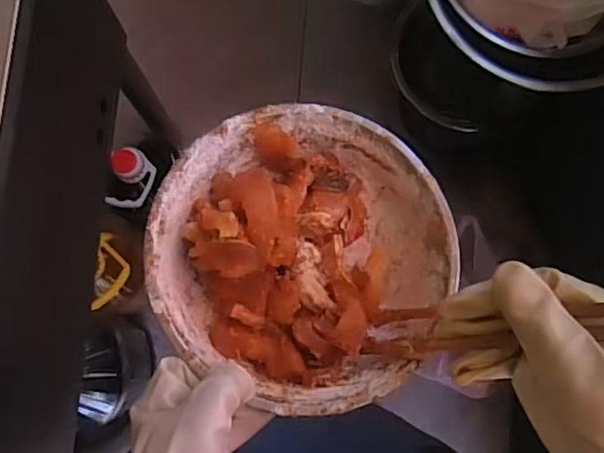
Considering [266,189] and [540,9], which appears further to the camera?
[540,9]

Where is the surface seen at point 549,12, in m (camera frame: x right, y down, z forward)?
(0.345, -0.298, 0.838)

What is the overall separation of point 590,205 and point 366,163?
70.7 centimetres

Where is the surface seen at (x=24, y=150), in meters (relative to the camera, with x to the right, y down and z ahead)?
(-0.323, -0.088, 0.712)

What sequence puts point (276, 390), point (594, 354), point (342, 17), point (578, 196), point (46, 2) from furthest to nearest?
1. point (342, 17)
2. point (578, 196)
3. point (46, 2)
4. point (276, 390)
5. point (594, 354)

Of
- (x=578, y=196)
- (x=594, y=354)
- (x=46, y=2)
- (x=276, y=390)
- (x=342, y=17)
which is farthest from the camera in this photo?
(x=342, y=17)

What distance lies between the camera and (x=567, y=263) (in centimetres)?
103.2

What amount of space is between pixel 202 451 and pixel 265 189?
166 millimetres

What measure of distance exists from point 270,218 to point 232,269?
0.041 metres

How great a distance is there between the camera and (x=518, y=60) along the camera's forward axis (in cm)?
80.6

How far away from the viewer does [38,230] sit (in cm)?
74.7

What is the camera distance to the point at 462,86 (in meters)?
1.103

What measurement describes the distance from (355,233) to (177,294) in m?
0.130

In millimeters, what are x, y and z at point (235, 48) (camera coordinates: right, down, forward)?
(-158, -420, 1435)

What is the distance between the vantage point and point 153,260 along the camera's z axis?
0.387m

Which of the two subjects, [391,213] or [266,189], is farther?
[391,213]

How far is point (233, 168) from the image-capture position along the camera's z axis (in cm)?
43.7

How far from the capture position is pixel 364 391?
0.381 m

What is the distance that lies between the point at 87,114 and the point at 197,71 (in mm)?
659

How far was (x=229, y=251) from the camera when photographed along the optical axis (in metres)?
0.375

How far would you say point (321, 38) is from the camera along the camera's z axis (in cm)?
132.9

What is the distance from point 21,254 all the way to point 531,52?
0.696m

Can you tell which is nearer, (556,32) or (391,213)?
(391,213)
